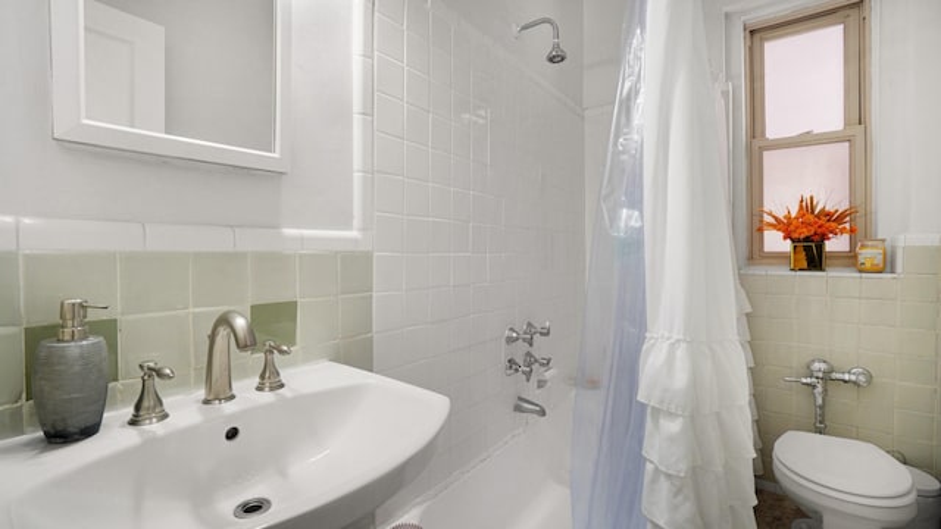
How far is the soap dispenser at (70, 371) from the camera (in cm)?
54.9
